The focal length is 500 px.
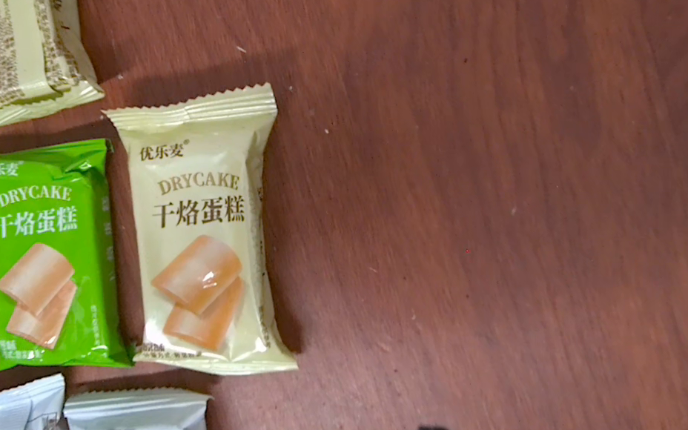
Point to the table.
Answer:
(669, 127)

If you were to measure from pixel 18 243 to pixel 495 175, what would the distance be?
15.5 centimetres

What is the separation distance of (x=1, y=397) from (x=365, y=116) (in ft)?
0.497

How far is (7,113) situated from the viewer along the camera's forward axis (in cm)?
14.7

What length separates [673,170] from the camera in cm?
15.6

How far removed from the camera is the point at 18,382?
0.575 ft

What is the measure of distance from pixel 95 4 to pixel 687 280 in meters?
0.202

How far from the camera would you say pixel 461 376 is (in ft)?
0.541

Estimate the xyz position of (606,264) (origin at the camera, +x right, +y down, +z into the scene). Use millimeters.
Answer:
(76, 13, 159)

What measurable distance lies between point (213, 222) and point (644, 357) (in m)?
0.133

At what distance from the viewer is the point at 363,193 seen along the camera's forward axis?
0.161 m

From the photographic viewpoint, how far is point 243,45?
0.158 metres

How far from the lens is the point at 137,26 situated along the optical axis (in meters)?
0.159

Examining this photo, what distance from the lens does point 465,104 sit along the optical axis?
0.512ft

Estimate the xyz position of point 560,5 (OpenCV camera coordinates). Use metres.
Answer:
(0.062, -0.058, 0.152)
